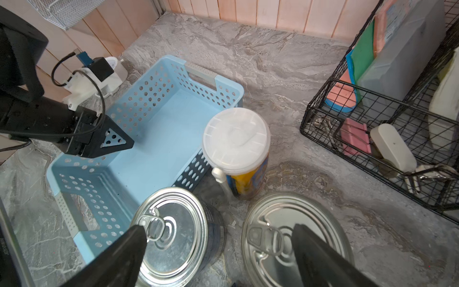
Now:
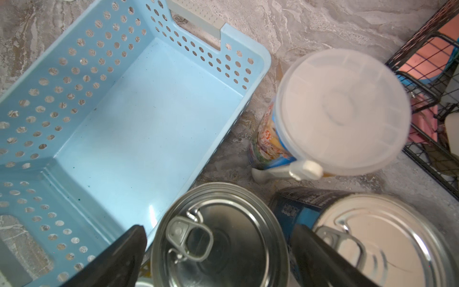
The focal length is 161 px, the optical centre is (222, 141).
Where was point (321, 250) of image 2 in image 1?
on the gripper
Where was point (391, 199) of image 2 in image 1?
[290, 190]
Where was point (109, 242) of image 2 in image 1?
hidden
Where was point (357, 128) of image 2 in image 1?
[242, 146]
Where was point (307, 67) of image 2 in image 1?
[215, 119]
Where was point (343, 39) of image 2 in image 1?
[289, 89]
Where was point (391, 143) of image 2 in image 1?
[257, 151]
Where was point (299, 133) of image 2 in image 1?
[210, 154]
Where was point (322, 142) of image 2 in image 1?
[222, 157]
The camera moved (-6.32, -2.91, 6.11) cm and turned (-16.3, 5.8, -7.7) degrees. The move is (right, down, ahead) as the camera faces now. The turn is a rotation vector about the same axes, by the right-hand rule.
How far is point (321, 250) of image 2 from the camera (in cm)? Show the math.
Match in image 1: it moves with the camera, so can't triangulate
Depth: about 7.0 cm
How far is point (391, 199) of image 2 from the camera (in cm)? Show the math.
Match in image 1: (290, 190)
Lens distortion: small
Without the rotation = (290, 190) rotated by (16.3, -5.8, 7.7) degrees = (265, 149)
Disparity in x = 265 - 391 = -126 px
Pixels from centre = 265 - 222 = 43 px
Depth = (focal length * move right - pixels from centre * move ahead) / disparity = (161 * (-6.32) - 43 * 6.11) / (-126) = (-1017.52 - 262.73) / (-126) = -1280.25 / (-126) = 10.2 cm
